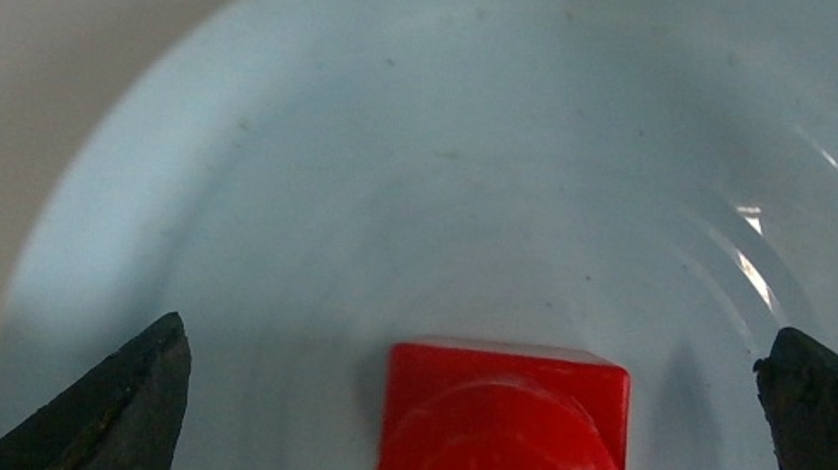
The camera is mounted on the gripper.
Benchmarked against the small red block seen at (500, 463), is the pale blue plate seen at (452, 102) farther or closer from the viewer's standpoint?
1) farther
2) closer
Answer: 1
Which way does the pale blue plate seen at (452, 102) have to go in the picture to reach the small red block seen at (500, 463)? Up or down?
1) up
2) down
Answer: 2
